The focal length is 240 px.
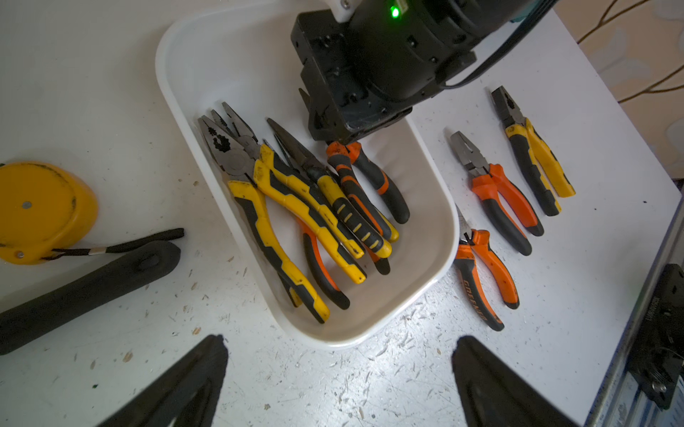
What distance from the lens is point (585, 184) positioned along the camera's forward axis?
357 mm

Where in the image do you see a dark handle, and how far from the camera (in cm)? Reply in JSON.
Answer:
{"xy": [85, 284], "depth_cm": 16.3}

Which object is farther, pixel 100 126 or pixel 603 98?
pixel 603 98

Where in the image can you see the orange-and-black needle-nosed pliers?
(385,188)

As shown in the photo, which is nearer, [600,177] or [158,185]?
[158,185]

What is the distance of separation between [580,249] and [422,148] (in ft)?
1.00

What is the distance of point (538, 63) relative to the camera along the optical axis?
0.38 meters

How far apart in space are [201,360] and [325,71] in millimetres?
139

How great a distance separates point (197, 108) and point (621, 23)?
0.70 metres

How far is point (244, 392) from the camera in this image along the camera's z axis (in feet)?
0.62

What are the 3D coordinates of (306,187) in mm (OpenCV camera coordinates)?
(-29, -19, 200)

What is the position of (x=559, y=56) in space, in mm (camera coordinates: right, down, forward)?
(363, -241, 397)

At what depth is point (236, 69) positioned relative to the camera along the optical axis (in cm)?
22.6

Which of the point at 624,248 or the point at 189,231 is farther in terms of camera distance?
the point at 624,248

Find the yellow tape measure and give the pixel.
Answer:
(40, 206)

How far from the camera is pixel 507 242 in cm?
29.4

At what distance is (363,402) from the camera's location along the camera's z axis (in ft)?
0.70

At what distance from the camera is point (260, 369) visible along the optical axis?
0.20 m

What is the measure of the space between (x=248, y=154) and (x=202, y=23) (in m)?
0.09

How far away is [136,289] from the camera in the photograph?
17.6 centimetres
